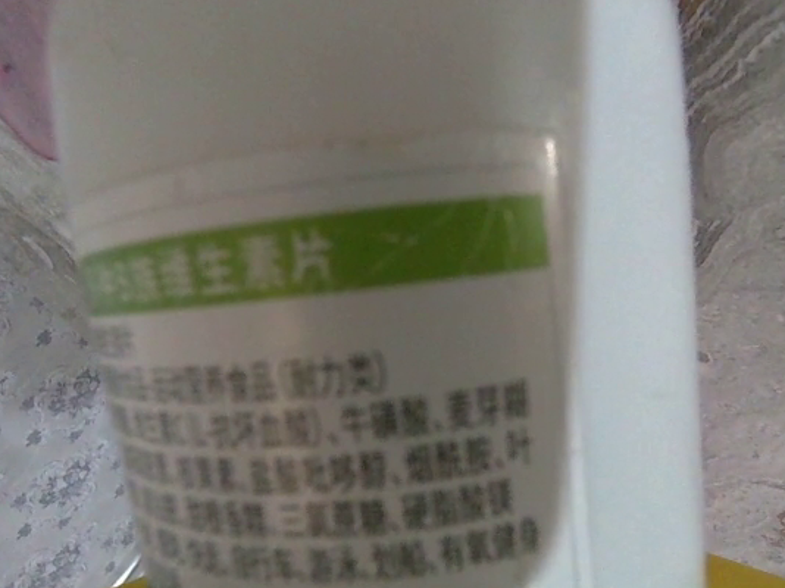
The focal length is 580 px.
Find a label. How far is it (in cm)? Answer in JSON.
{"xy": [332, 374], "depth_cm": 4.4}
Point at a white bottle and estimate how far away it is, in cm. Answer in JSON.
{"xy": [330, 202], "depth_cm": 4.3}
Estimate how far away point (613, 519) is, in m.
0.052
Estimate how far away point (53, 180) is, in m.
0.228
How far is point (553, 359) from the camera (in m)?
0.048
